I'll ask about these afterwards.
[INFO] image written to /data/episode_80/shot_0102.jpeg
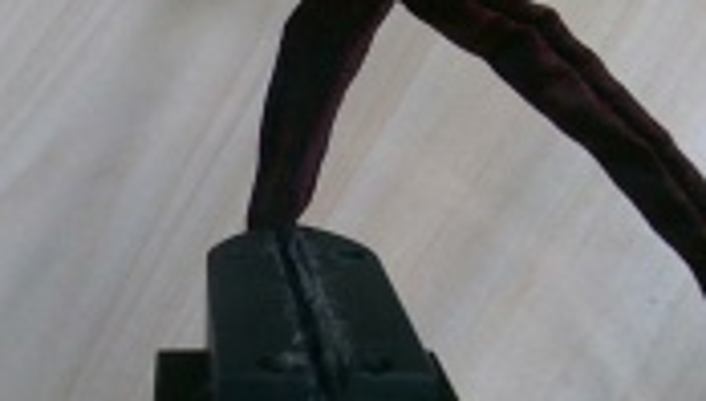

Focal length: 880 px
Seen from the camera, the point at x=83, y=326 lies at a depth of 0.204 m.
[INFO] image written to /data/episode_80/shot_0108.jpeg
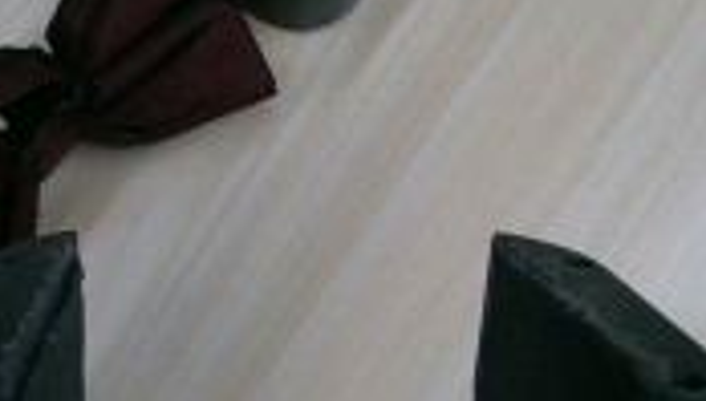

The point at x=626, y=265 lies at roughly 0.235 m from the camera.
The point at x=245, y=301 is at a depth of 0.217 m.
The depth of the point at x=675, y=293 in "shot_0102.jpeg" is 0.227 m.
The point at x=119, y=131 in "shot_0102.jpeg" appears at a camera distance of 0.217 m.
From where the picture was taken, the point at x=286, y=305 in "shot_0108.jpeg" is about 0.219 m away.
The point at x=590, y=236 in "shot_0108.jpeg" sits 0.236 m from the camera.
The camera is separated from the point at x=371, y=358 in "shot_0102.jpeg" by 0.085 m.
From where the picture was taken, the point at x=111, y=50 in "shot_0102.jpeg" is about 0.221 m away.
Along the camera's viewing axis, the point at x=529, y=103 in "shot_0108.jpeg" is 0.246 m out.
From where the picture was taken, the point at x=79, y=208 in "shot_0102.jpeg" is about 0.211 m away.
